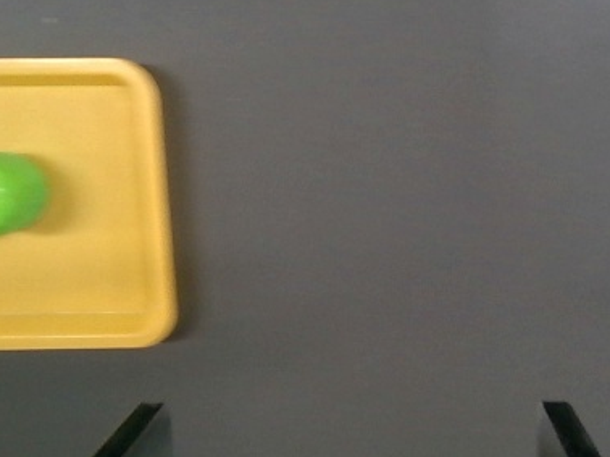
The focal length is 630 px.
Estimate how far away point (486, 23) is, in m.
0.564
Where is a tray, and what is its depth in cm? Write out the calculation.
Pixel: (83, 278)
Edges: (17, 61), (19, 348)
Apparent size = sqrt((19 - 17)^2 + (348 - 61)^2) = 287 px
Real size ≈ 26.5 cm
Distance from the camera = focal length * real size / apparent size = 630 * 26.5 / 287 = 58.2 cm
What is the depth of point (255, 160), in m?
0.581
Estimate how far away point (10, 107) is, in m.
0.559
